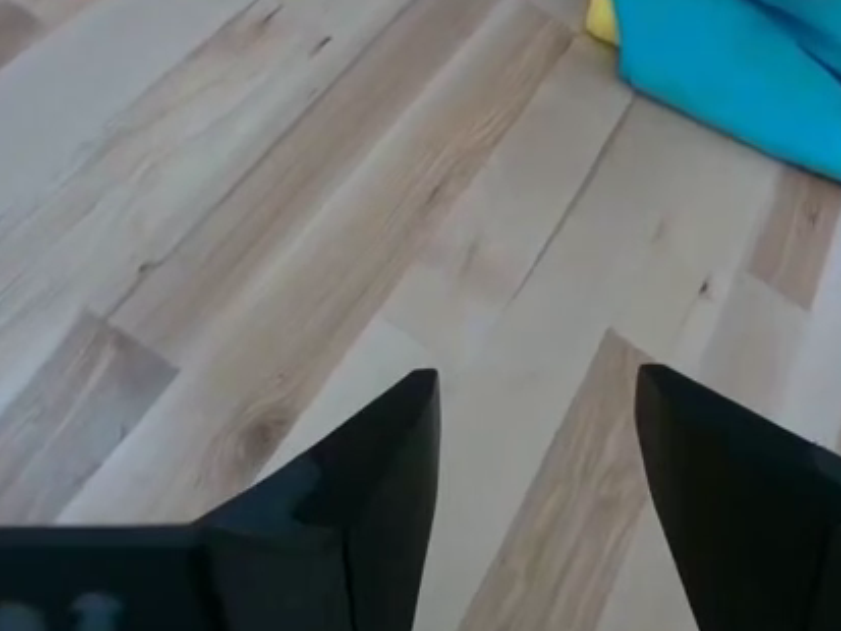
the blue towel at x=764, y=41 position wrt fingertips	15.6 centimeters right / 5.6 centimeters up / 30.7 centimeters forward
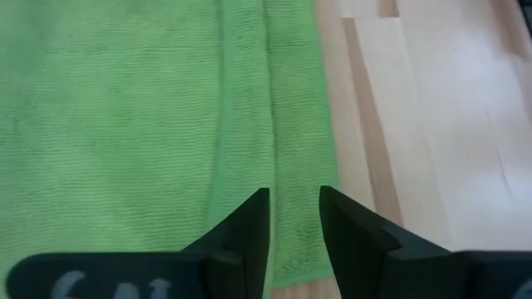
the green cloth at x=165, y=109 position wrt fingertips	7.4 centimeters left / 2.4 centimeters up / 6.6 centimeters forward
